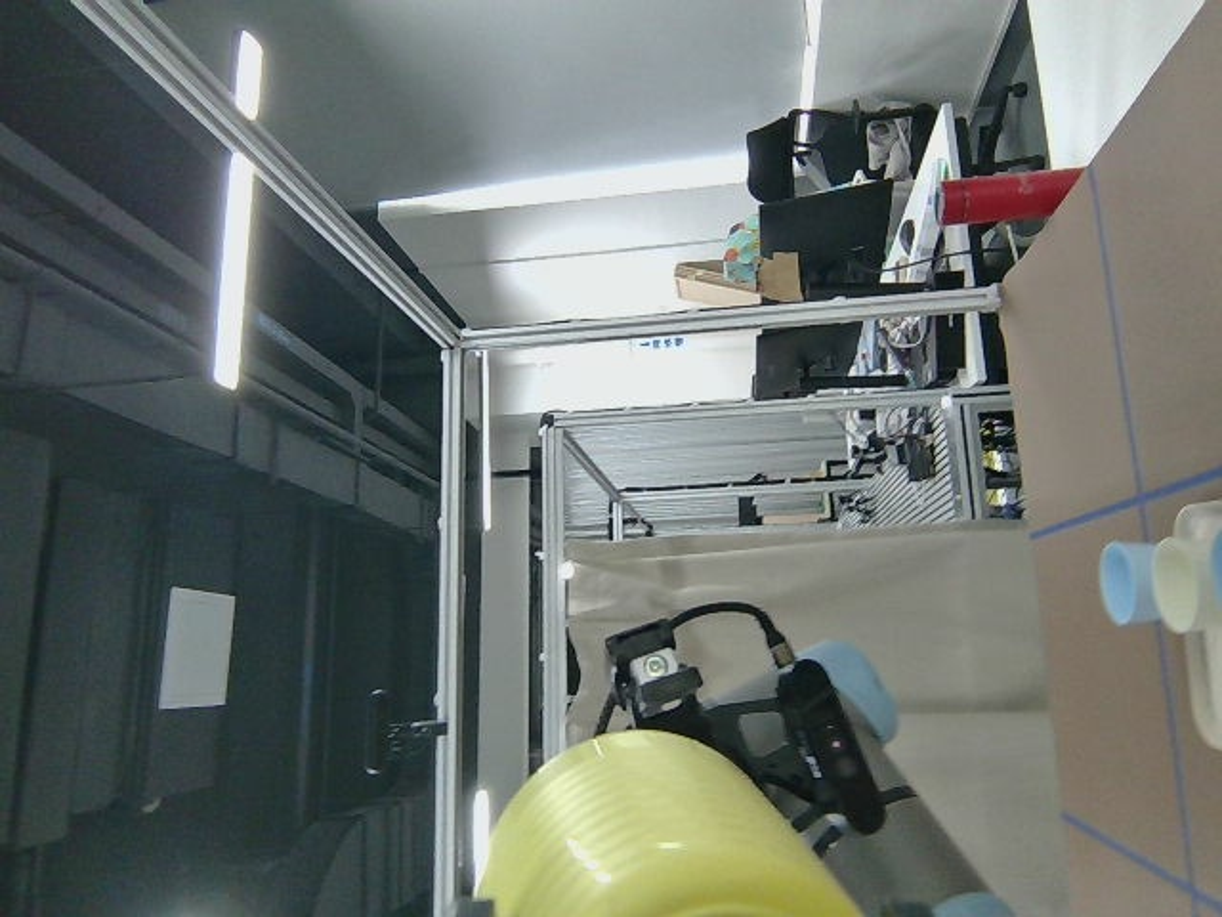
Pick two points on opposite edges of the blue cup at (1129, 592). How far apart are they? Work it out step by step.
Real size ≈ 7.3 cm
Edge pixels: (1125, 544), (1132, 624)
Size in pixels = √((1132 − 1125)² + (624 − 544)²) = 80 px
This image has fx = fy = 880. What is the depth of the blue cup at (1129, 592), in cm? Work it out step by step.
Distance = focal length × real size ÷ size in pixels = 880 × 7.3 ÷ 80 = 80.3 cm
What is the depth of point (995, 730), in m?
1.82
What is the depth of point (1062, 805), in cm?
126.9
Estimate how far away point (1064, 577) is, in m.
1.21
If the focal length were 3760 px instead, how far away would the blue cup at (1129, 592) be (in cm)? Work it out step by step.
Distance = focal length × real size ÷ size in pixels = 3760 × 7.3 ÷ 80 = 343.1 cm
